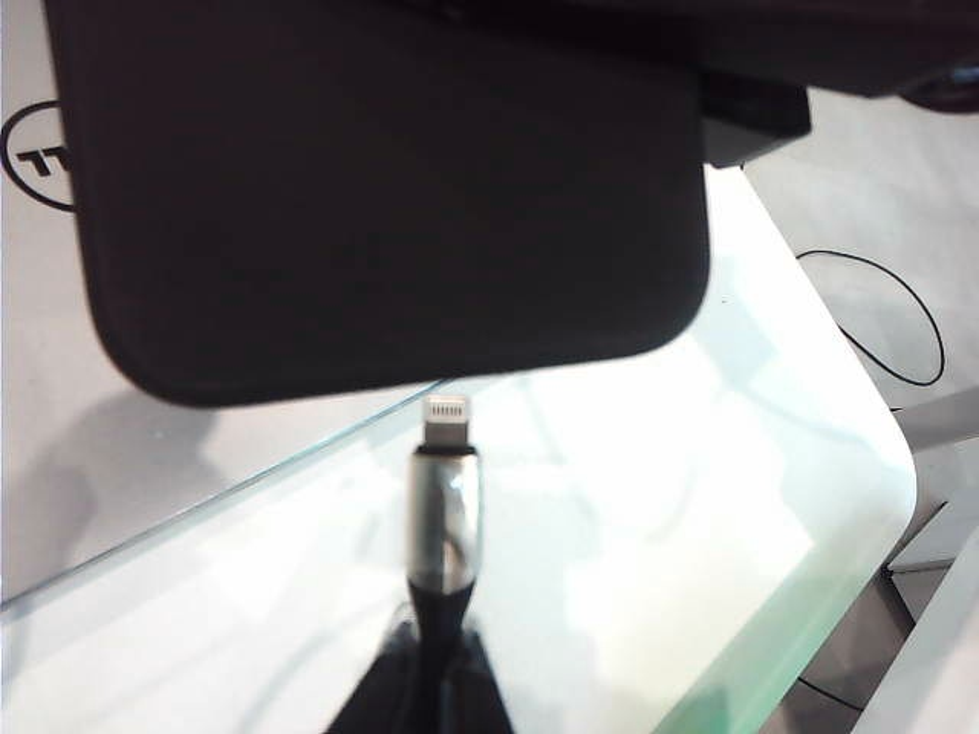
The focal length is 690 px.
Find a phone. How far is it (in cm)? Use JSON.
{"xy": [398, 201], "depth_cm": 8.3}
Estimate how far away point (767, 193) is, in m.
1.637
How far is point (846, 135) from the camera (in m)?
1.946
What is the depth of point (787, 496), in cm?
35.5
